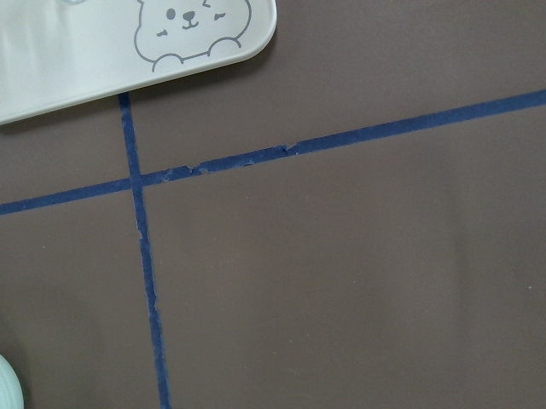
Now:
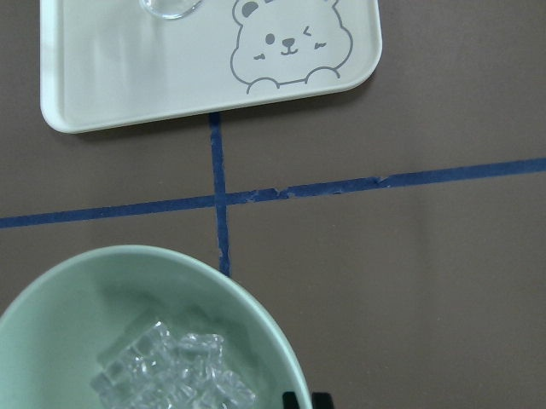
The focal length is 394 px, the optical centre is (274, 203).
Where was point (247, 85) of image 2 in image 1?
[152, 63]
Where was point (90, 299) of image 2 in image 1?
out of view
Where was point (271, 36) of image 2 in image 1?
[172, 11]
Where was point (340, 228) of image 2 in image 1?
[253, 200]
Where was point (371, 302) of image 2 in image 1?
[287, 271]
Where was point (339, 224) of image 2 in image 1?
[252, 196]
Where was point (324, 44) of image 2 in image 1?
[224, 14]
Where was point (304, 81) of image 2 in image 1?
[207, 54]
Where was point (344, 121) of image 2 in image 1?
[249, 91]
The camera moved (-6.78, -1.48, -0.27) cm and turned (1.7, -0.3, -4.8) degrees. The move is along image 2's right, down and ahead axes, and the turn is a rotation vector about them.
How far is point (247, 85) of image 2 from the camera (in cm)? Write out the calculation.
Match in image 1: (152, 63)
Lens distortion: small
With the camera's turn undone = (152, 63) rotated by (-1.7, 0.3, 4.8) degrees = (167, 67)
Parallax in x = 167 - 247 = -80 px
Pixels from centre = 167 - 274 = -107 px
Depth = (focal length * move right - pixels from centre * move ahead) / parallax = (394 * (-6.78) - (-107) * (-0.27)) / (-80) = (-2671.32 - 28.89) / (-80) = -2700.21 / (-80) = 33.8 cm
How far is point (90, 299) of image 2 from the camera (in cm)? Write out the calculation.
Match in image 1: out of view, so can't triangulate
Depth by eye: about 19.4 cm
